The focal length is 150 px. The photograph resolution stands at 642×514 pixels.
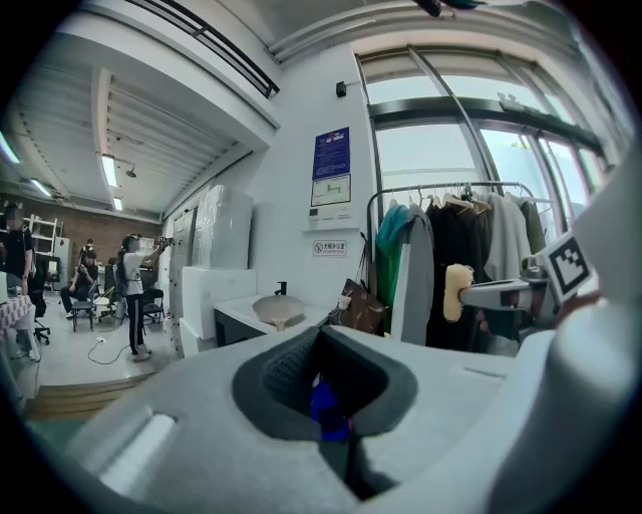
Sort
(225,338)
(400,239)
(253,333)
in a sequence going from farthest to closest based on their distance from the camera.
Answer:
(225,338) → (253,333) → (400,239)

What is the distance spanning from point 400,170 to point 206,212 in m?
1.771

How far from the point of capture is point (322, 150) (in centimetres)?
109.9

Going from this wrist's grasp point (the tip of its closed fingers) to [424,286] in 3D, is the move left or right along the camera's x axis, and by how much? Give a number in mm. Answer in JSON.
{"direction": "right", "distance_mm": 373}

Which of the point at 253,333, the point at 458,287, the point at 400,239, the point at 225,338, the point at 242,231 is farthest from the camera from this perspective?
the point at 242,231

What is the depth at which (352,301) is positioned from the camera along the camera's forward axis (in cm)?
78.6

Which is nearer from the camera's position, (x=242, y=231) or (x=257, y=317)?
(x=257, y=317)

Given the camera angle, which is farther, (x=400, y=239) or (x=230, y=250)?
(x=230, y=250)

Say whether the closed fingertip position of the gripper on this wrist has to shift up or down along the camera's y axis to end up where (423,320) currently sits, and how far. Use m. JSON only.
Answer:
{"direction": "down", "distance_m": 0.186}

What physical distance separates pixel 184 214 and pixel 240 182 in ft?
2.609

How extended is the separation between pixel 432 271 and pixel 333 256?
0.617 m

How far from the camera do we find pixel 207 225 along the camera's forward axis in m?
1.063

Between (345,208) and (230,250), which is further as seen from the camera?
(230,250)

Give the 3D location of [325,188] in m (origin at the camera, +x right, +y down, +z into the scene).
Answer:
(0.046, -0.470, 1.044)

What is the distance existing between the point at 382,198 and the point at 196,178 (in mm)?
3377

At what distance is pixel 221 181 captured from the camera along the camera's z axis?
77.05 inches

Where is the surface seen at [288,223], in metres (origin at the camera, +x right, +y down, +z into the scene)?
(-0.251, -0.244, 1.211)

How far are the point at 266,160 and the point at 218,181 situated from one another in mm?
1166

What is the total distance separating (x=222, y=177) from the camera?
196.6 centimetres

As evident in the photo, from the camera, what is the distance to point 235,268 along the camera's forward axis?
117.9 centimetres

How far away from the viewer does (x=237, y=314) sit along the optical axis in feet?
2.610

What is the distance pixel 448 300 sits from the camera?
0.620 ft

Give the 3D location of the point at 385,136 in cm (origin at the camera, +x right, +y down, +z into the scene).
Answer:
(69.2, -122.2, 127.1)

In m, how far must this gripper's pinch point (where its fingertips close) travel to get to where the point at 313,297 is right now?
0.982

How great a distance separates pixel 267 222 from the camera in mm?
1326

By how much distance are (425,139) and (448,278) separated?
1.677m

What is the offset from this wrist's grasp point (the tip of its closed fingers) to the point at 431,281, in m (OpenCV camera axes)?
(0.417, 0.054, 0.381)
